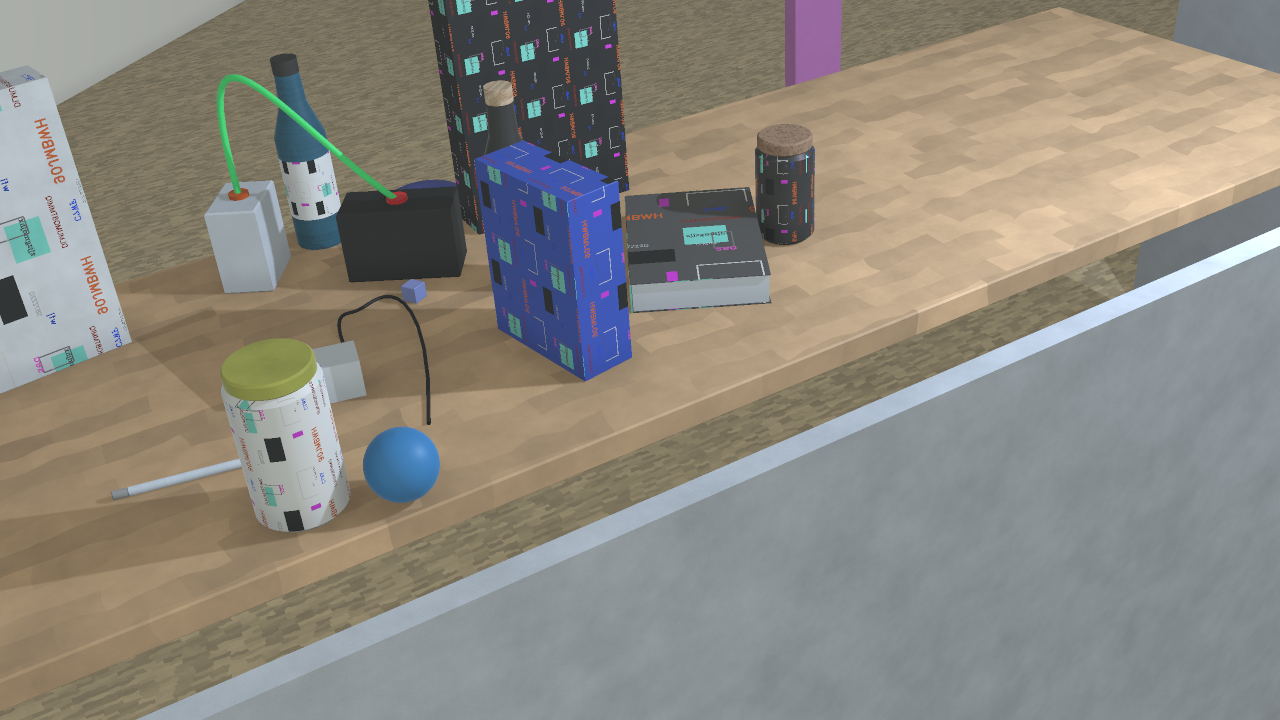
Where along the depth axis is the block seen at (341, 371), counting from the camera?
About 4.2 feet.
How far is the ball seen at (401, 464) from where the picture was taken?
About 3.6 feet.
Find the distance between the cube seen at (413, 291) and the jar seen at (785, 183).
About 1.4 feet.
What's the as-the-crow-flies distance from the ball seen at (401, 464) to the block seen at (341, 371)?
About 0.7 feet.
